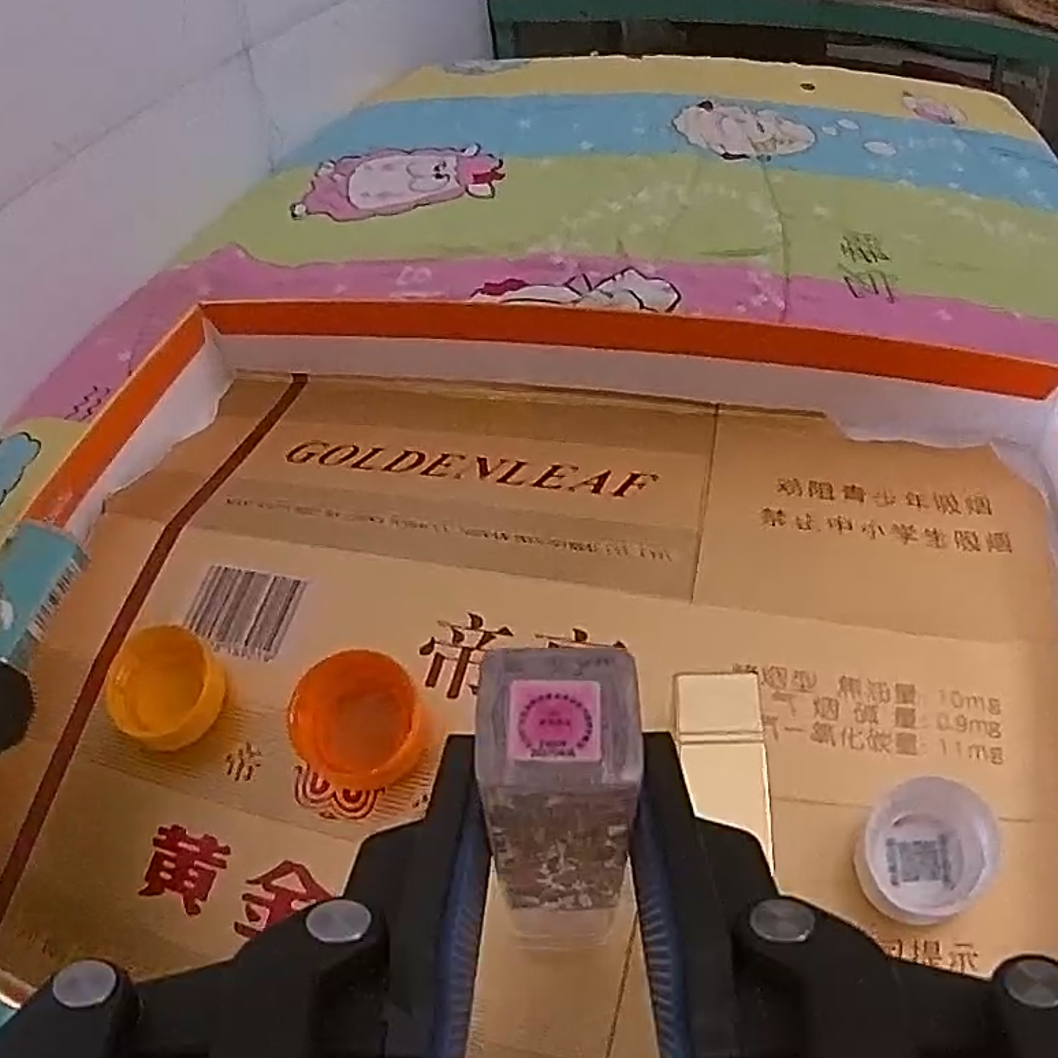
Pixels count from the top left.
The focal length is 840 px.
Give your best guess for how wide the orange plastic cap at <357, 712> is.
3.1 centimeters.

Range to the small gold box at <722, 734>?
16.2 centimeters.

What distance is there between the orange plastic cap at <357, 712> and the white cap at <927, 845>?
12.7 centimeters.

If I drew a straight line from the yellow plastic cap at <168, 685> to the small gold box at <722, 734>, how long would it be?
13.1 centimeters.

